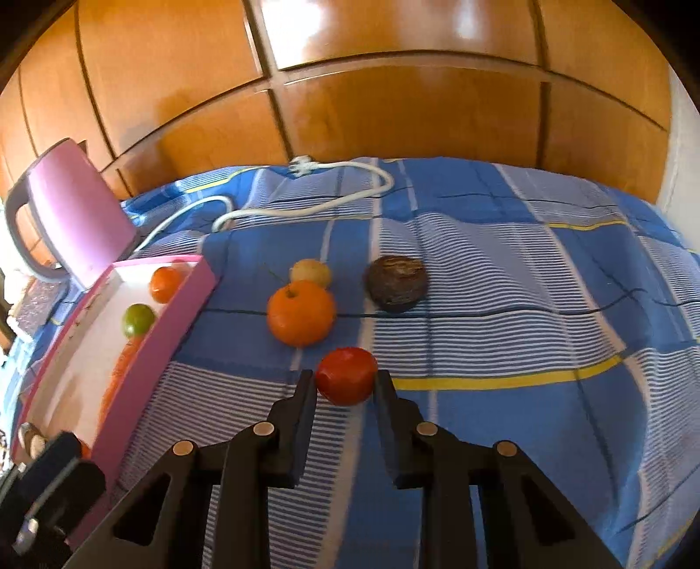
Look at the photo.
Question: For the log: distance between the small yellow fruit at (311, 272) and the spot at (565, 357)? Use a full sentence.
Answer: Between the small yellow fruit at (311, 272) and the spot at (565, 357), the distance is 0.176 m.

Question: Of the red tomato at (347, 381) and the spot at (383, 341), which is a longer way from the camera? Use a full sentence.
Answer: Seen from the camera, of the red tomato at (347, 381) and the spot at (383, 341) the further one is the spot at (383, 341).

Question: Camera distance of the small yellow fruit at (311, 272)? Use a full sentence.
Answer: From the lens, the small yellow fruit at (311, 272) is about 0.181 m away.

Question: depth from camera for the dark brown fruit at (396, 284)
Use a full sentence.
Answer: The dark brown fruit at (396, 284) lies at roughly 0.159 m from the camera.

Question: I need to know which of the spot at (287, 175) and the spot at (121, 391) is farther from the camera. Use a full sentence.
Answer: Between the spot at (287, 175) and the spot at (121, 391), the object deeper in the scene is the spot at (287, 175).

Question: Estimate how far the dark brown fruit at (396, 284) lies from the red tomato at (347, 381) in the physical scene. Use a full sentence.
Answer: From the red tomato at (347, 381) to the dark brown fruit at (396, 284) it is 0.072 m.

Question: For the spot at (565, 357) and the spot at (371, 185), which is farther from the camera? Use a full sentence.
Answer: Of the spot at (565, 357) and the spot at (371, 185), the more remote from the camera is the spot at (371, 185).

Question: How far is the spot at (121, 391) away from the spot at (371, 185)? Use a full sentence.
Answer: The straight-line distance between the spot at (121, 391) and the spot at (371, 185) is 0.295 m.

